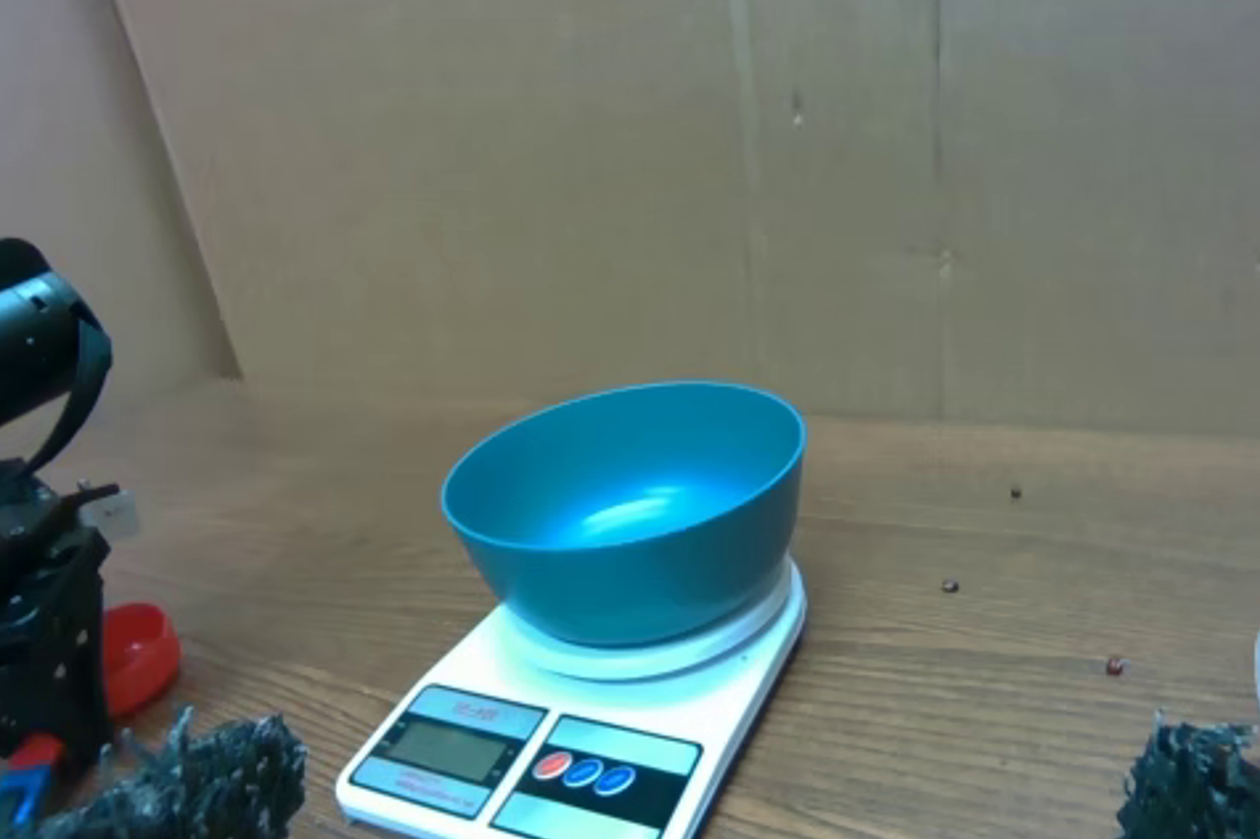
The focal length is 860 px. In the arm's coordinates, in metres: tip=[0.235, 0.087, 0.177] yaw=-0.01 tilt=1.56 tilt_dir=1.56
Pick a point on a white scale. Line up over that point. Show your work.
White scale: at (549, 758)
Going straight down, the gripper lands: below the picture
Error right in the picture ≈ -0.091 m
Error up in the picture ≈ 0.187 m
Picture right, in the arm's axes = (cos(yaw), sin(yaw)) = (cos(-0.01), sin(-0.01)) = (1.000, -0.010)
Picture up, in the arm's axes = (-sin(yaw), cos(yaw)) = (0.010, 1.000)
Move = error right * picture right + error up * picture up = -0.091 * (1.000, -0.010) + 0.187 * (0.010, 1.000) = (-0.089, 0.188) m
Target = tip + move = (0.235, 0.087) + (-0.089, 0.188) = (0.146, 0.275) m
Distance to move = sqrt((-0.089)^2 + 0.188^2) = 0.208 m
Lined up to begin with (within 0.02 m)? 0.208 >= 0.02, so no
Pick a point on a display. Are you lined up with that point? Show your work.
Display: at (438, 747)
Going straight down, the gripper lands: below the picture
Error right in the picture ≈ -0.142 m
Error up in the picture ≈ 0.202 m
Picture right, in the arm's axes = (cos(yaw), sin(yaw)) = (cos(-0.01), sin(-0.01)) = (1.000, -0.010)
Picture up, in the arm's axes = (-sin(yaw), cos(yaw)) = (0.010, 1.000)
Move = error right * picture right + error up * picture up = -0.142 * (1.000, -0.010) + 0.202 * (0.010, 1.000) = (-0.140, 0.203) m
Target = tip + move = (0.235, 0.087) + (-0.140, 0.203) = (0.095, 0.290) m
Distance to move = sqrt((-0.140)^2 + 0.203^2) = 0.247 m
Lined up (within 0.02 m)? 0.247 >= 0.02, so no
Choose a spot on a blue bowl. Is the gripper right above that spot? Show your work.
Blue bowl: at (618, 501)
Going straight down, the gripper lands: below the picture
Error right in the picture ≈ -0.075 m
Error up in the picture ≈ 0.345 m
Picture right, in the arm's axes = (cos(yaw), sin(yaw)) = (cos(-0.01), sin(-0.01)) = (1.000, -0.010)
Picture up, in the arm's axes = (-sin(yaw), cos(yaw)) = (0.010, 1.000)
Move = error right * picture right + error up * picture up = -0.075 * (1.000, -0.010) + 0.345 * (0.010, 1.000) = (-0.072, 0.346) m
Target = tip + move = (0.235, 0.087) + (-0.072, 0.346) = (0.163, 0.433) m
Distance to move = sqrt((-0.072)^2 + 0.346^2) = 0.353 m
Lined up (within 0.02 m)? 0.353 >= 0.02, so no
